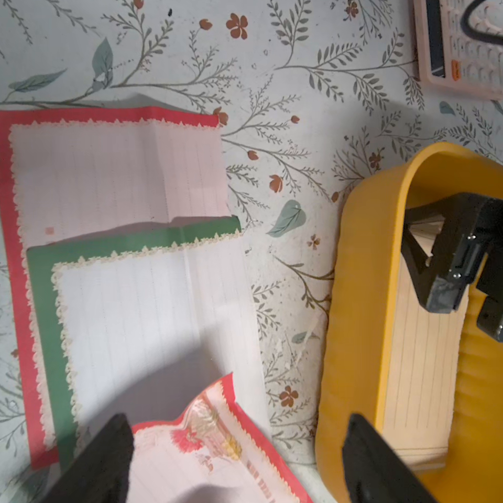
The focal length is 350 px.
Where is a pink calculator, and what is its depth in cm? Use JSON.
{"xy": [458, 63], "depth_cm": 30.6}
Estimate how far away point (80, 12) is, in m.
0.19
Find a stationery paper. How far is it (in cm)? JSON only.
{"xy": [147, 318], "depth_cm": 19.6}
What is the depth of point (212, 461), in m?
0.21
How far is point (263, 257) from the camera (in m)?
0.23
